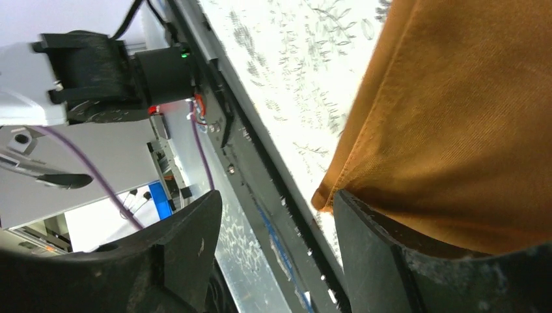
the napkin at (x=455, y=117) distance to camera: 93 millimetres
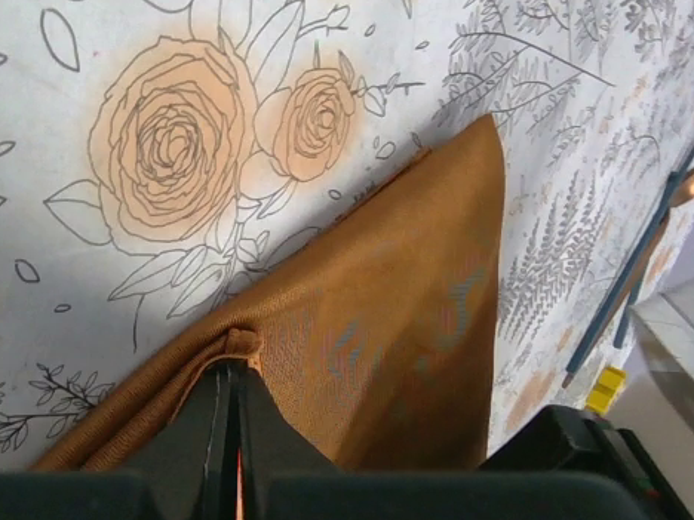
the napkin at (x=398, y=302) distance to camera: 197 millimetres
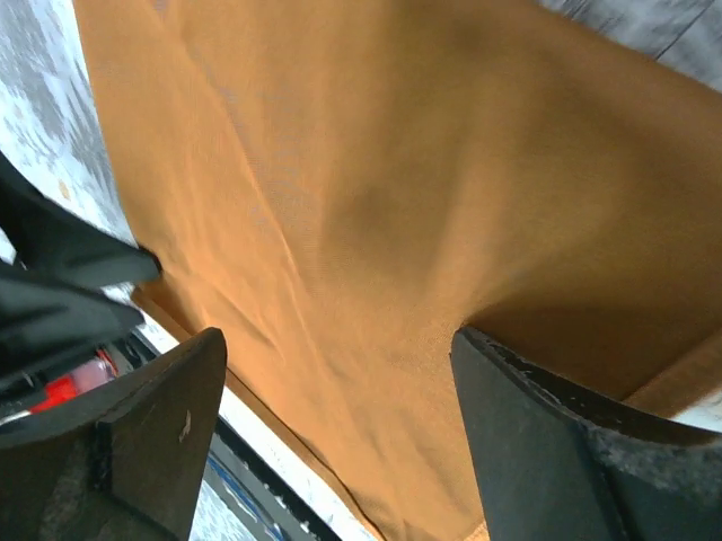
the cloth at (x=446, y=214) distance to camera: 135 millimetres
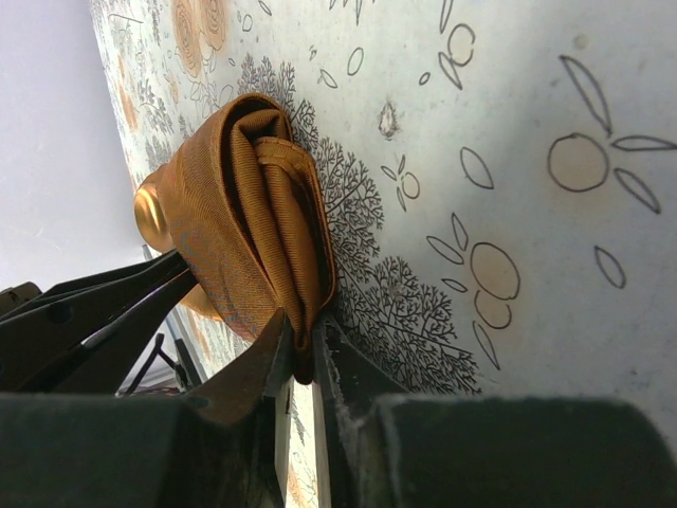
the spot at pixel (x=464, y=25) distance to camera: 72 millimetres
